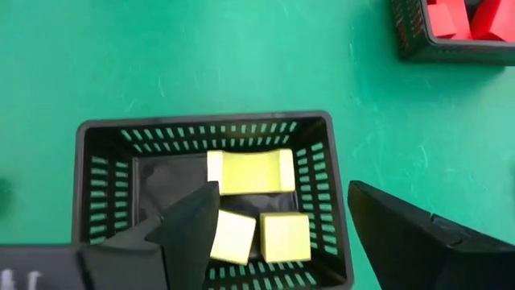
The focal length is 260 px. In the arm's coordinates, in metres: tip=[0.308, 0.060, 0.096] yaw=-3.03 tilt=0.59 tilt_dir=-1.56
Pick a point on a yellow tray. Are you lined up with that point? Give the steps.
Yellow tray: at (253, 173)
Going straight down, the gripper lands at: (265, 198)
Gap right in the picture: about -0.011 m
Gap up in the picture: about 0.016 m
Picture right, in the arm's axes = (cos(yaw), sin(yaw)) = (cos(-3.03), sin(-3.03)) = (-0.994, -0.111)
Picture up, in the arm's axes = (-sin(yaw), cos(yaw)) = (0.111, -0.994)
Move = gap right * picture right + gap up * picture up = -0.011 * (-0.994, -0.111) + 0.016 * (0.111, -0.994) = (0.013, -0.015) m
New position = tip + move = (0.308, 0.060) + (0.013, -0.015) = (0.321, 0.045) m
Distance to move = sqrt(0.013^2 + (-0.015)^2) = 0.01985 m
Lined up (within 0.02 m)? 0.01985 < 0.02, so yes
